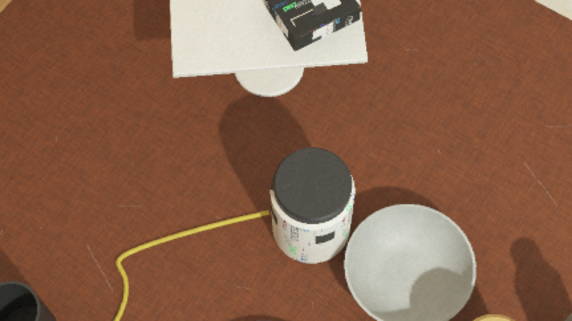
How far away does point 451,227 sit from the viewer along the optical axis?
1145 mm

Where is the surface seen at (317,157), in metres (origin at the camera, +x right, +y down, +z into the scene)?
(0.033, -0.004, 1.075)

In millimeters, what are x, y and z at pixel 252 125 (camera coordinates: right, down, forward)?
(-40, -42, 1241)

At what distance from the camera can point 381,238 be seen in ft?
3.832

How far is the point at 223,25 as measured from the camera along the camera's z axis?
3.834 ft

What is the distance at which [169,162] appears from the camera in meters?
1.223

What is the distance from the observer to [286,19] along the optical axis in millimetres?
1139

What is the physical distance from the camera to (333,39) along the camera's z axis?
116.0 cm

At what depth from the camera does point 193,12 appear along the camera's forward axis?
1.176m

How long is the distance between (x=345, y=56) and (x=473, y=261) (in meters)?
0.264

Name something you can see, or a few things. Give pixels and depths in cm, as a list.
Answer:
- jar [312,204]: 105.4 cm
- mug [12,320]: 114.6 cm
- box [312,7]: 114.5 cm

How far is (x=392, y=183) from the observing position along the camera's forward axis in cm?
120.9
